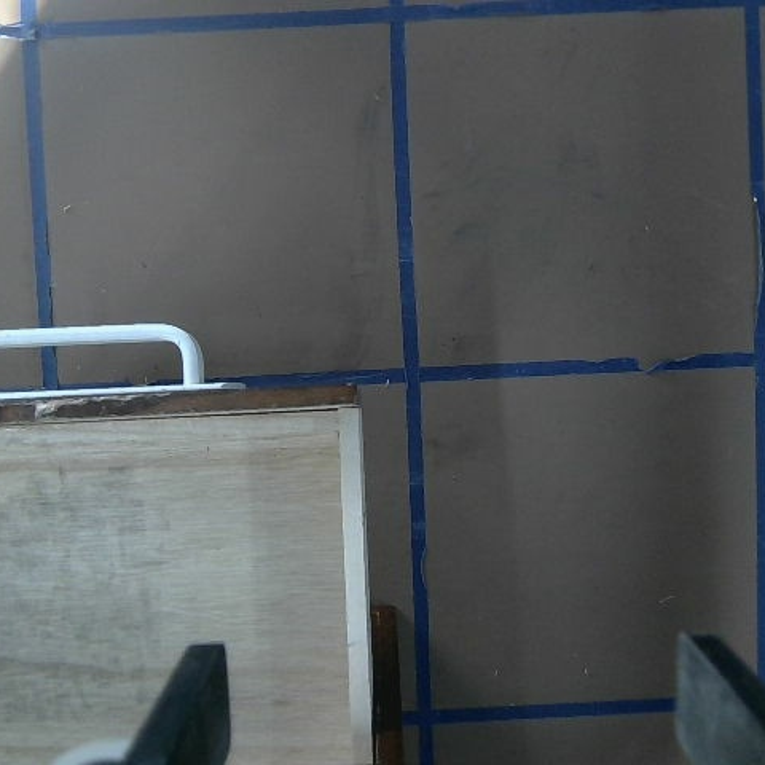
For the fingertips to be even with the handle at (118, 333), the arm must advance 199 mm.
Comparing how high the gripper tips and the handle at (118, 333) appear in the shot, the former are lower.
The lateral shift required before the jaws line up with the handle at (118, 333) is 144 mm to the left.
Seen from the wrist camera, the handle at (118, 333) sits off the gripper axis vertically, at 62 mm up.
